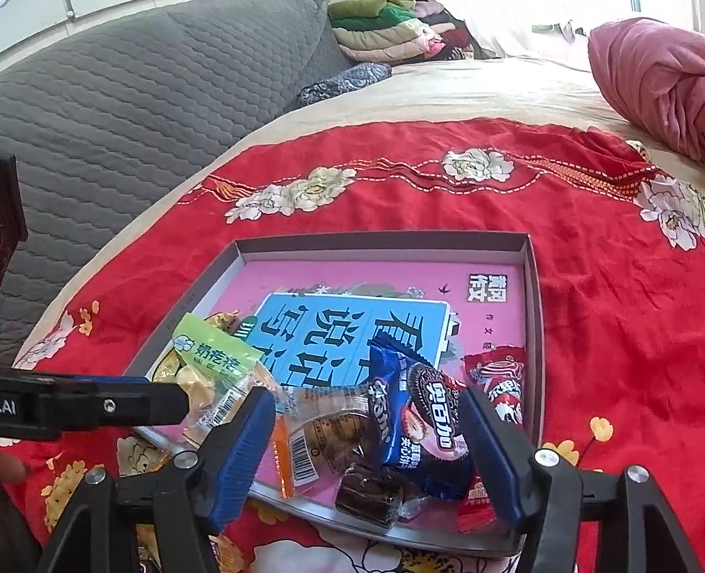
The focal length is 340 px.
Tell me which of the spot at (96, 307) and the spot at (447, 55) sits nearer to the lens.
spot at (96, 307)
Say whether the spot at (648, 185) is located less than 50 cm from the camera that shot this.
yep
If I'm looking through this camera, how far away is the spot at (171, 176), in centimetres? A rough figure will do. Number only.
77
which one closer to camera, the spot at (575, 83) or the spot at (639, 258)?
spot at (639, 258)
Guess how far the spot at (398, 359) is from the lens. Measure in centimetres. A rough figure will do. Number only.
16
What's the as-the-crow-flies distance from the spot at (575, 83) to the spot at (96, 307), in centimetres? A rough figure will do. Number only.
127
